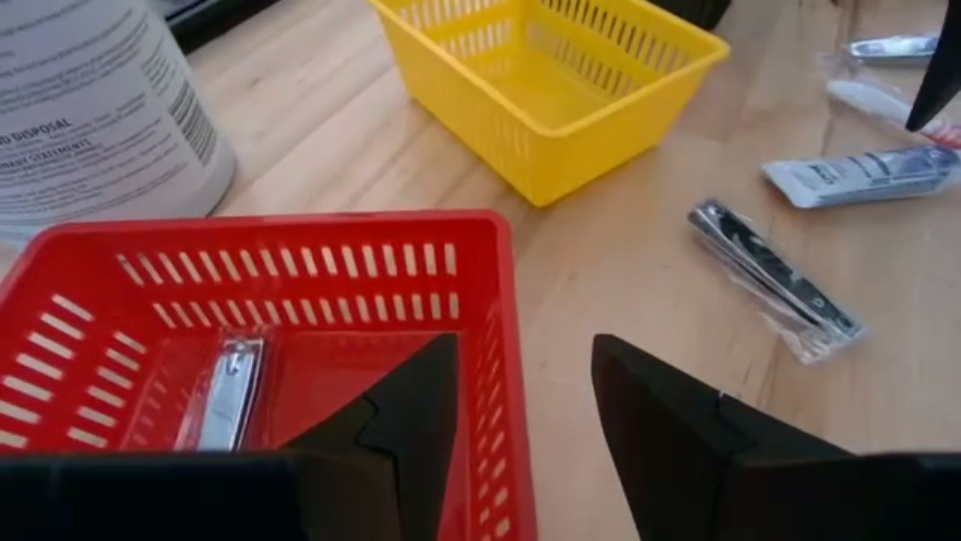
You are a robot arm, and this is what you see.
> how far sideways is the nail clipper from the tool tip
left by 100 millimeters
> How far are the pincers' tips from the red bin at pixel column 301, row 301?
approximately 106 millimeters
> What's the depth to the nail clipper?
approximately 167 millimeters
